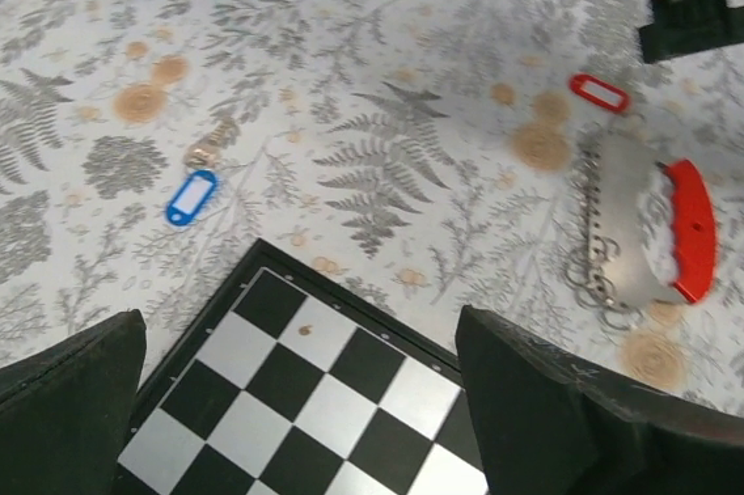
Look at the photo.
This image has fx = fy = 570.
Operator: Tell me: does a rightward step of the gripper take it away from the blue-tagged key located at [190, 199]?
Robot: yep
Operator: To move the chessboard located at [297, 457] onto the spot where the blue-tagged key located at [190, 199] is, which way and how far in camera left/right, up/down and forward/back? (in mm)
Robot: left: 79 millimeters, up: 152 millimeters and forward: 95 millimeters
